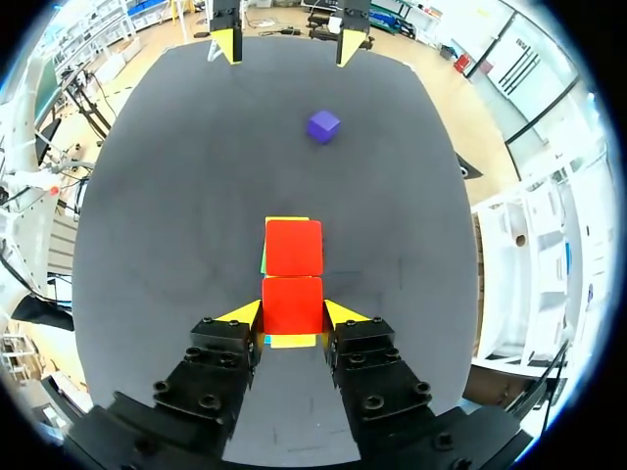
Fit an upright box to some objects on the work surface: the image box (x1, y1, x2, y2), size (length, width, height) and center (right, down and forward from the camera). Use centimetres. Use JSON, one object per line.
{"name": "purple cube", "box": [308, 111, 340, 144], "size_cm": [3.5, 3.5, 2.9], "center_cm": [1.6, -14.4, 25.5]}

